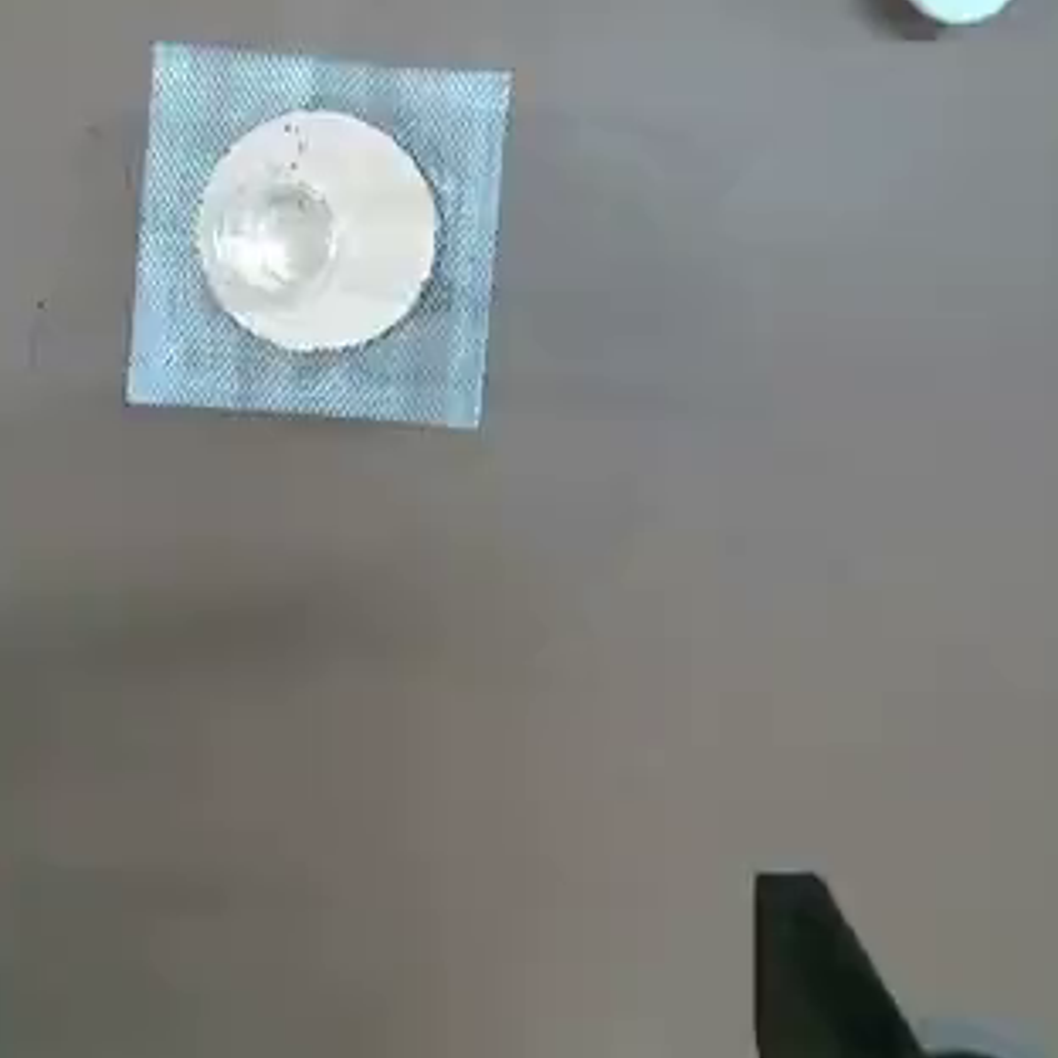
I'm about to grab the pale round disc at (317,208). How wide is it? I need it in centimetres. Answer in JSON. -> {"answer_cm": 8.2}
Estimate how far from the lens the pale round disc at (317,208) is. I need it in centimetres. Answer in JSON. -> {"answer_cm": 45.2}
